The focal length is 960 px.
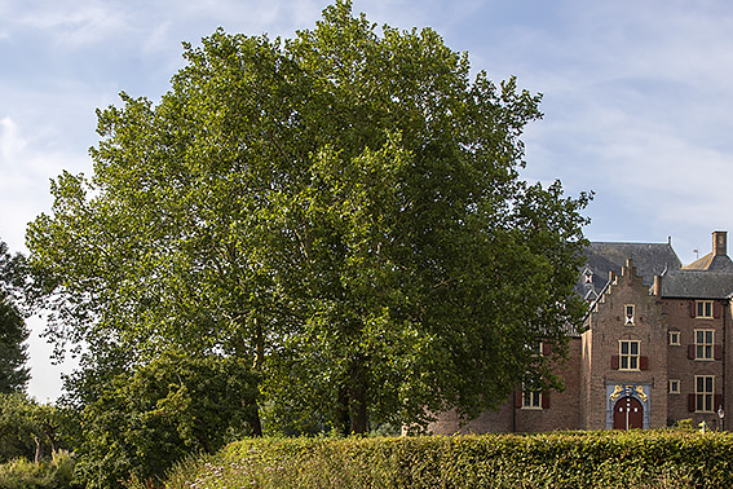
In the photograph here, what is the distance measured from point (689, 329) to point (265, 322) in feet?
115

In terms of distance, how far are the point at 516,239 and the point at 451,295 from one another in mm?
2295

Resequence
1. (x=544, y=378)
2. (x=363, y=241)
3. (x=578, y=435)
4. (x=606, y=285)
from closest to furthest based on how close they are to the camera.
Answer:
(x=578, y=435), (x=363, y=241), (x=544, y=378), (x=606, y=285)

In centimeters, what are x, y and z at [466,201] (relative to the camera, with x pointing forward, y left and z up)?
(2429, -239, 101)

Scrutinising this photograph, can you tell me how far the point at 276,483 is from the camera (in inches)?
521

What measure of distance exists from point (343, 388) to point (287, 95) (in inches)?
276

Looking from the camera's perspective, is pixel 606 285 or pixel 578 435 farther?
pixel 606 285

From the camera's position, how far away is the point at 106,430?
70.0 ft

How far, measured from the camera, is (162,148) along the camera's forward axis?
82.5ft

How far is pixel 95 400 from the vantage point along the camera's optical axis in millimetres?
22188

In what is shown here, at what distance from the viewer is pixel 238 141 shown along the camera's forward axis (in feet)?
74.6

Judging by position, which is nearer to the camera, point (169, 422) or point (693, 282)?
point (169, 422)

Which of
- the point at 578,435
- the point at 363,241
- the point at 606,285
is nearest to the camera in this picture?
the point at 578,435

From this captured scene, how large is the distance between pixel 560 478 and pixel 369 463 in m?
2.65

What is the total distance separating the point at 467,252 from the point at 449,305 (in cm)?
129

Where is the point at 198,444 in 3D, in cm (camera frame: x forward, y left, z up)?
(2147, 386, -457)

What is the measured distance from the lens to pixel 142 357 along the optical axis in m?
23.8

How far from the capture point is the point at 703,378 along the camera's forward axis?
167 feet

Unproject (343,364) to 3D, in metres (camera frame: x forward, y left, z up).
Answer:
(20.55, 0.52, -2.58)

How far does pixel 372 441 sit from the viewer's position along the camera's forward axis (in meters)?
13.9

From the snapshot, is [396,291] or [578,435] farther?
[396,291]

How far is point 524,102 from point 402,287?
8676mm

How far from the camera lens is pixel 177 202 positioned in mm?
22915
